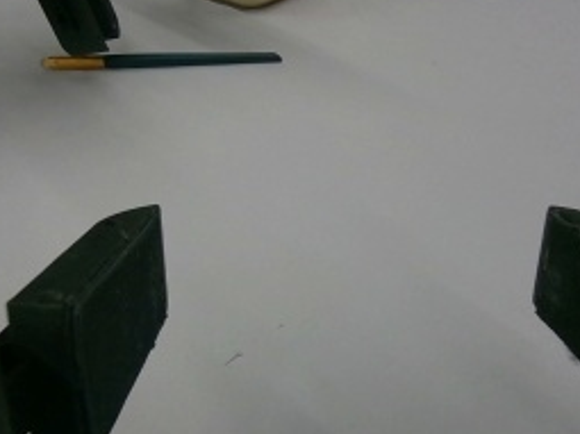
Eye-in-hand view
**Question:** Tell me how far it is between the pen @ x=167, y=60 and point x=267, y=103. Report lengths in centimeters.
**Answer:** 7.9 centimeters.

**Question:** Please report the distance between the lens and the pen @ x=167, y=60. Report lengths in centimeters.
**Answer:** 30.4 centimeters.

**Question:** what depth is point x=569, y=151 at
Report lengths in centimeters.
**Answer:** 23.1 centimeters.

